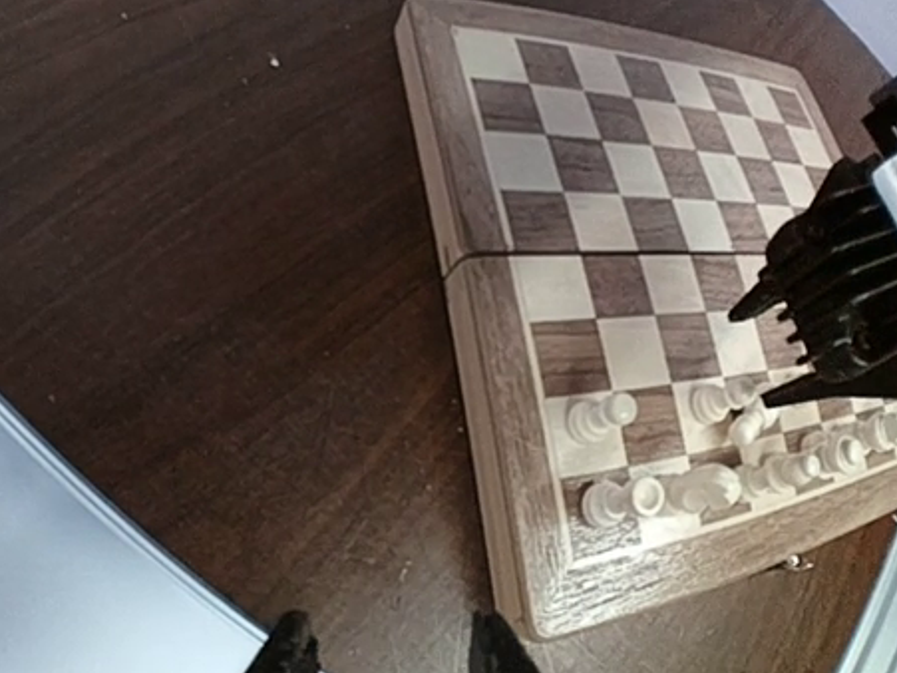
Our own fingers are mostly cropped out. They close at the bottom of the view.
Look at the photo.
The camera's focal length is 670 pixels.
Query: Given the gripper's current pointing direction, how far ahead of the fingertips is the board seen at (615, 170)?
Result: Roughly 227 mm.
Query: Given the gripper's current pointing direction, how far ahead of the fingertips is the white pawn seen at (593, 419)?
Result: Roughly 135 mm.
Query: What's the left-right separation from the fingertips to the white pawn seen at (593, 419)?
Result: Probably 73 mm right.
Query: Horizontal alignment with the board seen at (615, 170) requires moving which way, left or right?
Result: Right, as far as I can tell.
